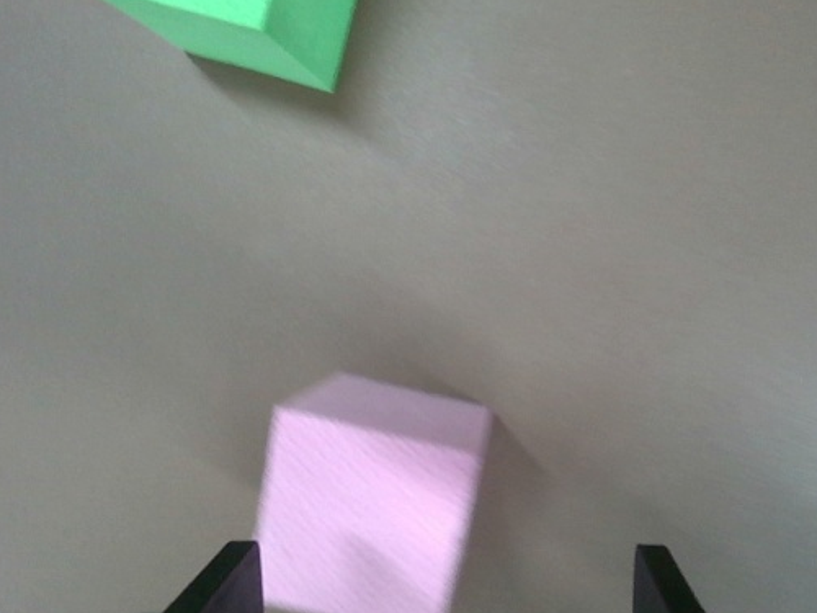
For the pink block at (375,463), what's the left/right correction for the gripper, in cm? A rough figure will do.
Left: 2 cm
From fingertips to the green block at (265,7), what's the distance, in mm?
163 mm
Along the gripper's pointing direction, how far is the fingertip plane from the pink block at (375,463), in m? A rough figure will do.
0.02 m
